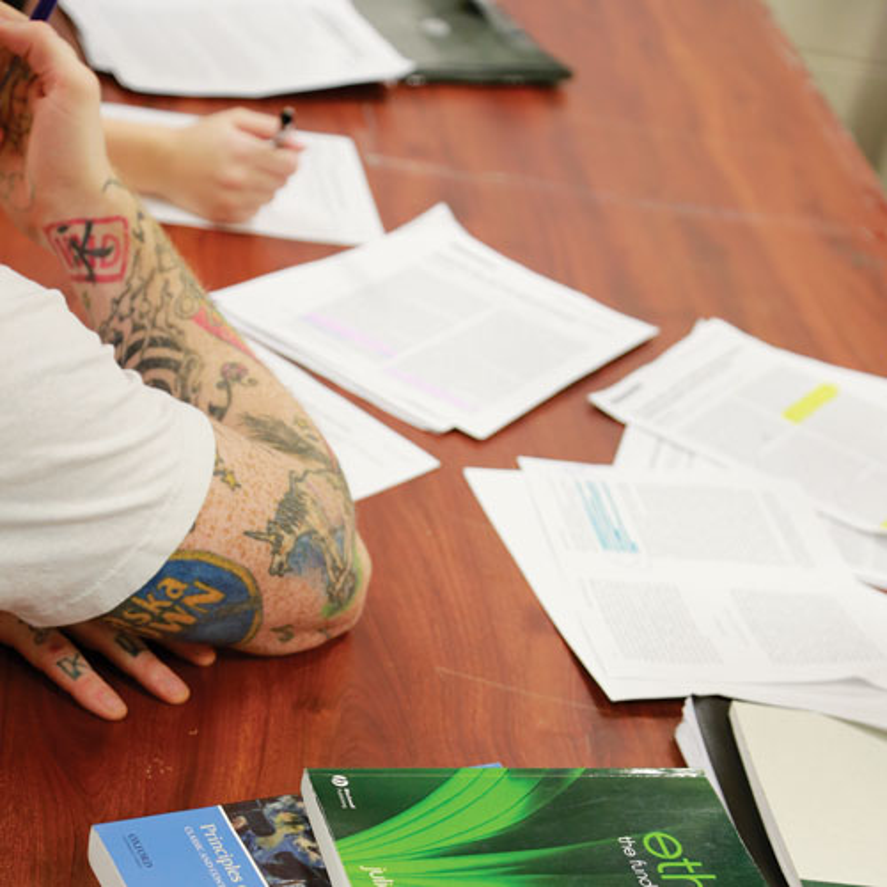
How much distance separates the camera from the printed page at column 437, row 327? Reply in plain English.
5.0ft or so.
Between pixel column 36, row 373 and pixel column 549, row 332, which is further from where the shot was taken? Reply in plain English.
Pixel column 549, row 332 is further.
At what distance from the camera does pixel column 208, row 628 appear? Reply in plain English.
3.7ft or so.
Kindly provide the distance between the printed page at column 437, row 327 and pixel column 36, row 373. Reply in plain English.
roughly 1.9ft
